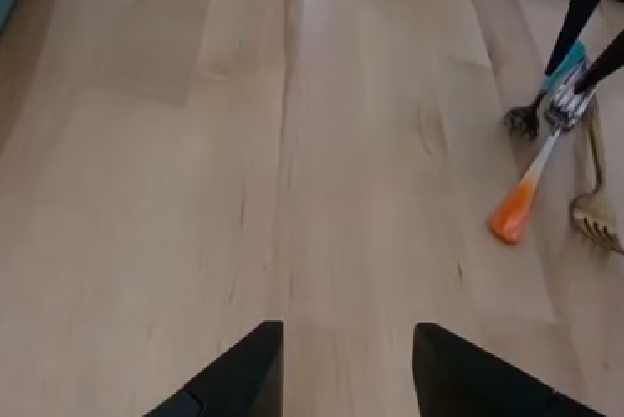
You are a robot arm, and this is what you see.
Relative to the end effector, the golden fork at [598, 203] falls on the right.
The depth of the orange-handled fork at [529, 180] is 29.1 centimetres.
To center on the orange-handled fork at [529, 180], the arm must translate right.
